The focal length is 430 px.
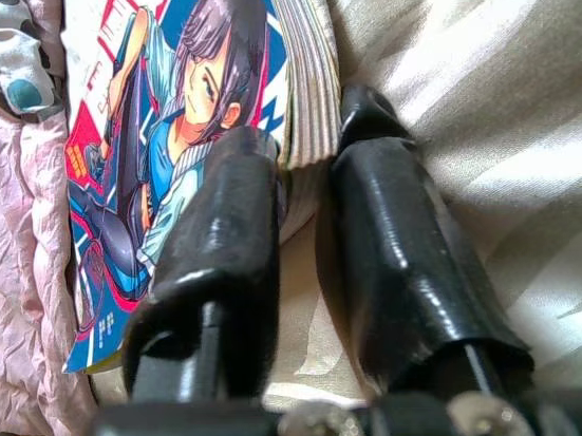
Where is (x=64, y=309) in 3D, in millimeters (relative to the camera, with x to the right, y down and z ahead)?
(-214, 87, 407)

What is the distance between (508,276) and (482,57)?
40 mm

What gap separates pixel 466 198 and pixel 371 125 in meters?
0.024

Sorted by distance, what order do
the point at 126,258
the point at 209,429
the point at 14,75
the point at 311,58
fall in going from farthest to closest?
the point at 14,75 > the point at 126,258 > the point at 311,58 > the point at 209,429

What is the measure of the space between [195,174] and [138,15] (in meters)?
0.093

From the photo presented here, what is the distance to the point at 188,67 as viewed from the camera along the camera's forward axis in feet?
0.481

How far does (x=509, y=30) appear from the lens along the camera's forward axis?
0.069m

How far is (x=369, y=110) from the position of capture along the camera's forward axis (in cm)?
8.6

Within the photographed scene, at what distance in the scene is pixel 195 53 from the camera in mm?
142

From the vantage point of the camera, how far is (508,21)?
69mm

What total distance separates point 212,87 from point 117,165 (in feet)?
0.312

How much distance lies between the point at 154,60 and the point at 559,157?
0.152 meters

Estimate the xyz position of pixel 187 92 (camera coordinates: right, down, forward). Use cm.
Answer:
(-3.6, -4.4, 14.7)

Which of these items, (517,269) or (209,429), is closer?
(209,429)

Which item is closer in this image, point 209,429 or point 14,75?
point 209,429

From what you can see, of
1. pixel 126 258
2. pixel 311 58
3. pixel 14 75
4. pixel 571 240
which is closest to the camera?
pixel 571 240

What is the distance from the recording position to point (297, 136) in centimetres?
8.6

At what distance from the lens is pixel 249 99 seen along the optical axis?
0.110m

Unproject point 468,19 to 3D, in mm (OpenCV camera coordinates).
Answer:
(33, -37, 76)

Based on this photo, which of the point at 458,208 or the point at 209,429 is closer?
the point at 209,429

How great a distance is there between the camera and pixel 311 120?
3.48 inches

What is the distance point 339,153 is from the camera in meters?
0.085

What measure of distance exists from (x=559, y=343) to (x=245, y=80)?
0.304 feet
